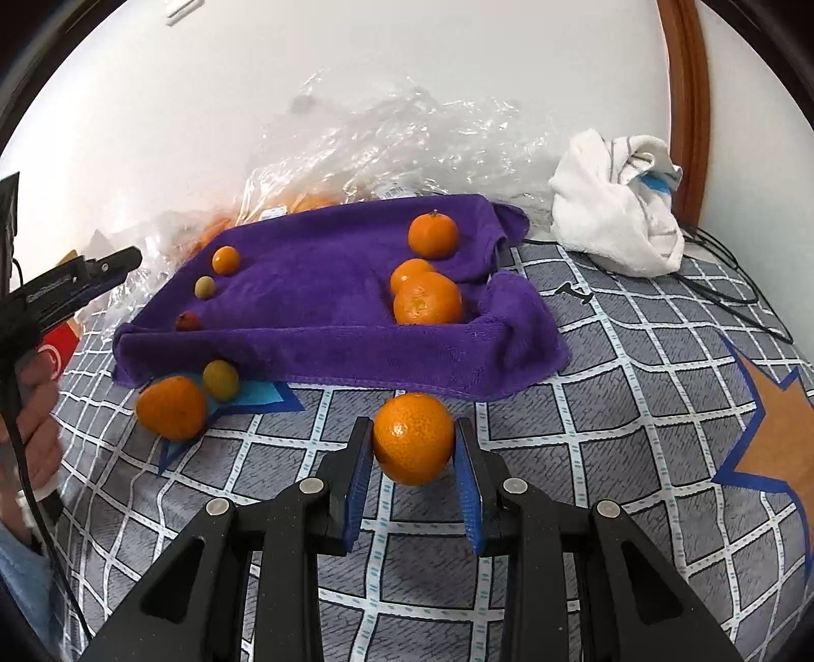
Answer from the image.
**Question:** quick one: x, y, z of the tangerine from the camera in centimetres? axes x right, y down, z forward.
**Answer:** (0.0, 3.1, 10.2)

